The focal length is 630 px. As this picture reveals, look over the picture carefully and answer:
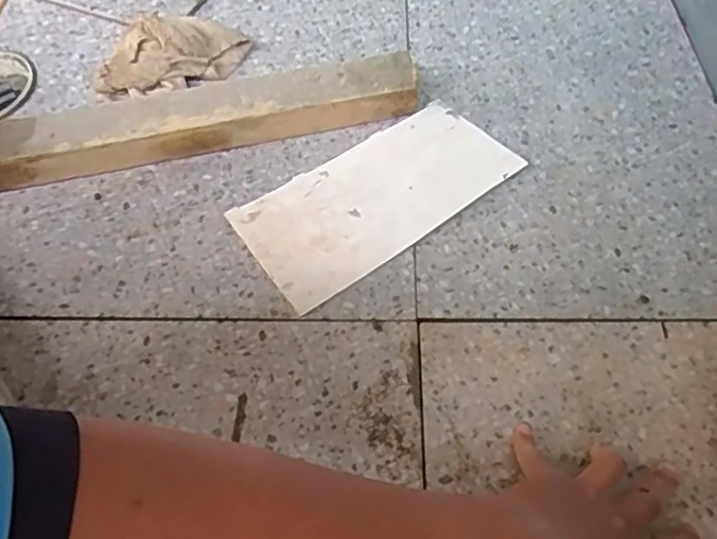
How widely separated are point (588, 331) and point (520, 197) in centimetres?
14.6

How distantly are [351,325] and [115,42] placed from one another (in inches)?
17.47

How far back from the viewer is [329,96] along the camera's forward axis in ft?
2.05

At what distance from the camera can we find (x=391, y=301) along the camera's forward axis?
0.54 metres

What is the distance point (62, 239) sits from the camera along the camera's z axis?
576 millimetres

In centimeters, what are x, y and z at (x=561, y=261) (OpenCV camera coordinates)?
(17.8, -0.7, 55.4)

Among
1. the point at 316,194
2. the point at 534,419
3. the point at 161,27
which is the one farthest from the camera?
the point at 161,27

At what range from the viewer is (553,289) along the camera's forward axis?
0.54 meters

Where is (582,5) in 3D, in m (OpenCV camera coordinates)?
(0.270, -0.317, 0.762)

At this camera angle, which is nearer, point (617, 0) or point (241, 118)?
point (241, 118)

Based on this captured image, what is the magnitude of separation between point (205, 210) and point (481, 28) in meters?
0.39

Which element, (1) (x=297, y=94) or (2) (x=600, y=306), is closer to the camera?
(2) (x=600, y=306)

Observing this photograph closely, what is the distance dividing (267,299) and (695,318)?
13.89 inches

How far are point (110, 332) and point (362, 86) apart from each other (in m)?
0.33

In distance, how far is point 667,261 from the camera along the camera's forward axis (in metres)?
0.55

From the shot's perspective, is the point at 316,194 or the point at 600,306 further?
the point at 316,194

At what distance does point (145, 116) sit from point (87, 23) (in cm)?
22.5

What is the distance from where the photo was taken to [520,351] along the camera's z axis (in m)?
0.51

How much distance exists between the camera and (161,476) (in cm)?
23.0

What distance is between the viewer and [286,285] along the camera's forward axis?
0.54 m

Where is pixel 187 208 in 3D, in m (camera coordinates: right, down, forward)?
(-0.161, -0.057, 0.594)

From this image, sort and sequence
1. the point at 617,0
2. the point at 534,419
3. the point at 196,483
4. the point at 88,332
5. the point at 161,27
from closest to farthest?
the point at 196,483
the point at 534,419
the point at 88,332
the point at 161,27
the point at 617,0

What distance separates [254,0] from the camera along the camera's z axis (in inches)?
30.62
